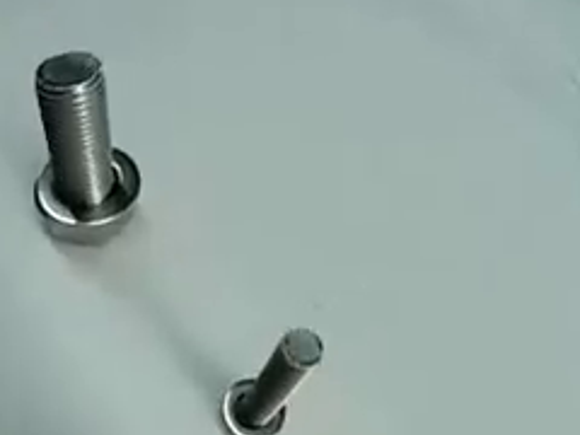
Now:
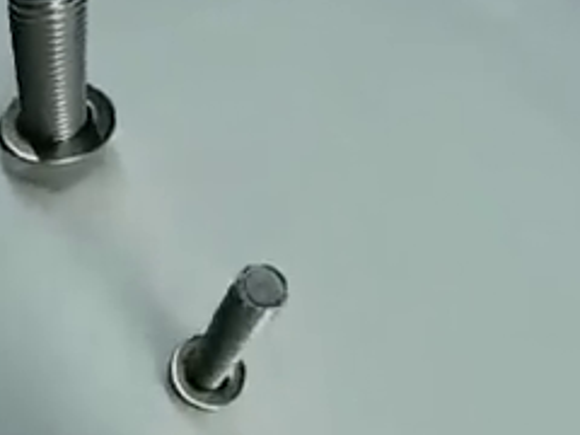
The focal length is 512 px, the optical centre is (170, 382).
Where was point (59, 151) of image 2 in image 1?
[93, 213]
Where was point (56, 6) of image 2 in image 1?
[80, 90]
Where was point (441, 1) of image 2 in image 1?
[428, 6]
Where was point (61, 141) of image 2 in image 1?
[95, 204]
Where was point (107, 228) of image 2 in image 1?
[146, 280]
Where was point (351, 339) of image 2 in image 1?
[376, 359]
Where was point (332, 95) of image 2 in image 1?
[336, 123]
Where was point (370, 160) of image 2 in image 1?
[378, 185]
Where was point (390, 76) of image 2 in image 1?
[388, 95]
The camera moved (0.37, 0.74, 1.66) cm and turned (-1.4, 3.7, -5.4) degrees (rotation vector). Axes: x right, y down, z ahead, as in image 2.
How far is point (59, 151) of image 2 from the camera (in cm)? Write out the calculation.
In image 1: (93, 213)
Lens distortion: too large to triangulate
Depth ≈ 13.7 cm
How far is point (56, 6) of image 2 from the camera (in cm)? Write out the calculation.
In image 1: (80, 90)
Lens distortion: too large to triangulate
Depth ≈ 9.2 cm
